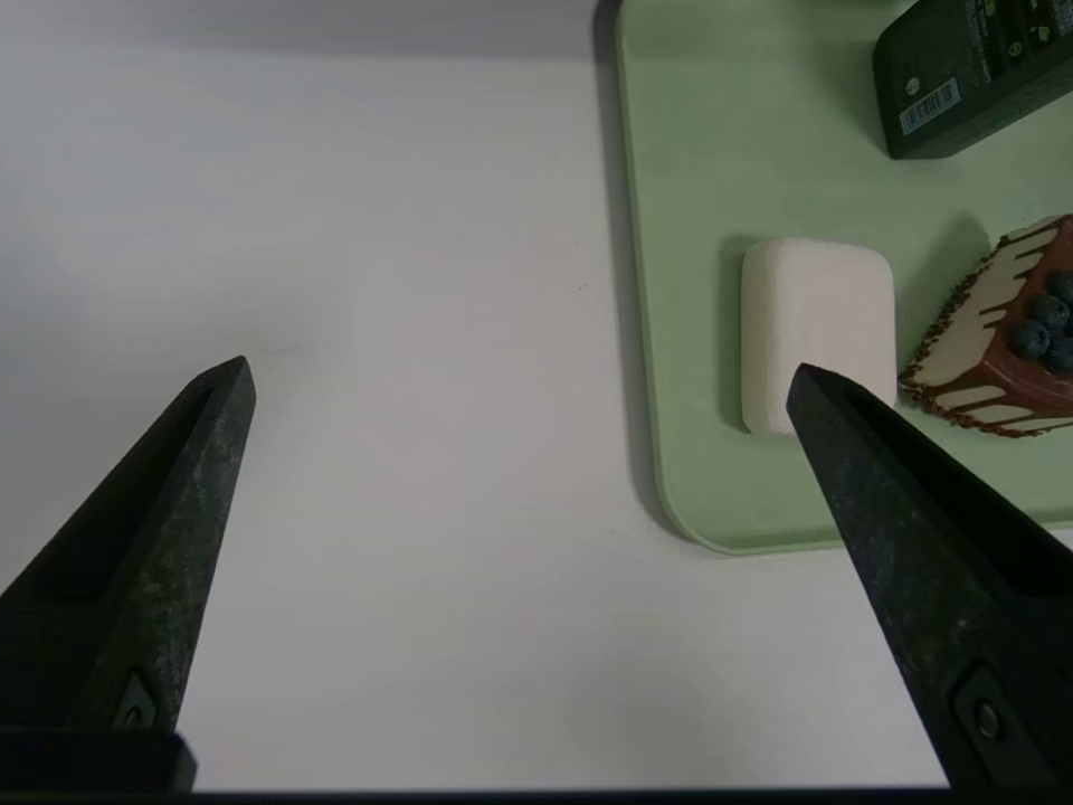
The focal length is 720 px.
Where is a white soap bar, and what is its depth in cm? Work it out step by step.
Position in the image: (815, 281)
Edges: (741, 336), (894, 336)
Size in the image = 894 − 741 = 153 px
Real size ≈ 6.4 cm
Distance from the camera = focal length × real size / size in the image = 720 × 6.4 / 153 = 30.1 cm
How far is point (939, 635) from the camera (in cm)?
8.5
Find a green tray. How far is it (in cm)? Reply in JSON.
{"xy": [760, 163], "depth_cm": 33.4}
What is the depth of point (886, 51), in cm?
33.9
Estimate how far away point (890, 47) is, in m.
0.336
